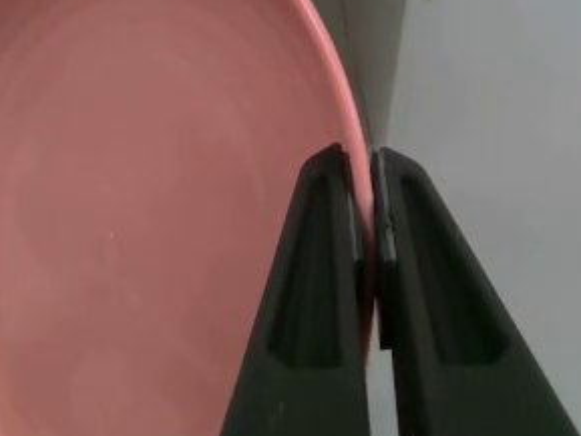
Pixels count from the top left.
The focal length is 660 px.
Query: If I'm looking through this camera, how far away is the pink plate located at (x=97, y=205)?
Result: It's about 175 mm away.
Query: If I'm looking through this camera, how far away is the surface at (x=393, y=280)?
Result: It's about 100 mm away.
Query: If I'm looking through this camera, how far away is the surface at (x=320, y=161)?
Result: It's about 120 mm away.
Query: If I'm looking through this camera, how far away is the surface at (x=529, y=228)?
Result: It's about 317 mm away.
